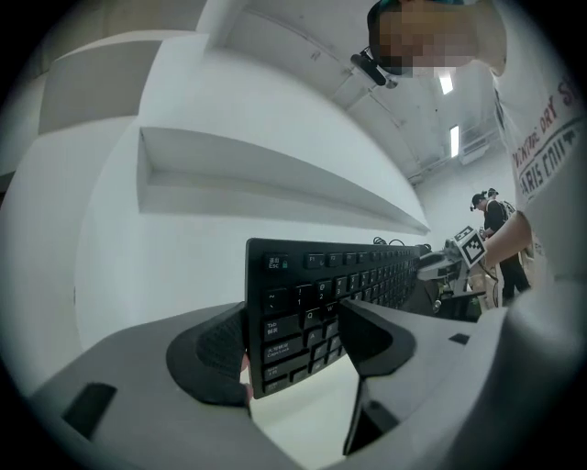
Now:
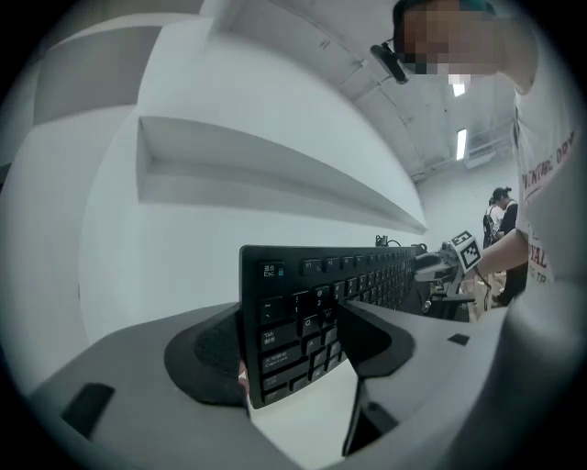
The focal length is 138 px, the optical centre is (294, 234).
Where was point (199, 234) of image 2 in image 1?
[199, 242]
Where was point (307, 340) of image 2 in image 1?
[309, 332]
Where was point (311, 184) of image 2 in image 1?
[309, 190]
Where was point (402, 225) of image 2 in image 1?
[403, 227]
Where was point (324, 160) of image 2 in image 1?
[320, 165]
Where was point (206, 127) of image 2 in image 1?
[205, 137]
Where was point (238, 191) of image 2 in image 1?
[237, 199]
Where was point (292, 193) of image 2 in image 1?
[291, 200]
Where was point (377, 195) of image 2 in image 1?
[376, 197]
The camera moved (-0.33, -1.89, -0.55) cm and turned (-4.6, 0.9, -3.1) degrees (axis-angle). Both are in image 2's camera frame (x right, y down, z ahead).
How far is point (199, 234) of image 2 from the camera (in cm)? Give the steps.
Same point in image 1: (199, 242)
Lens distortion: too large to triangulate
Depth ≈ 33.4 cm
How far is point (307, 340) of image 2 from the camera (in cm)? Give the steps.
Same point in image 1: (309, 332)
Lens distortion: too large to triangulate
Depth ≈ 9.5 cm
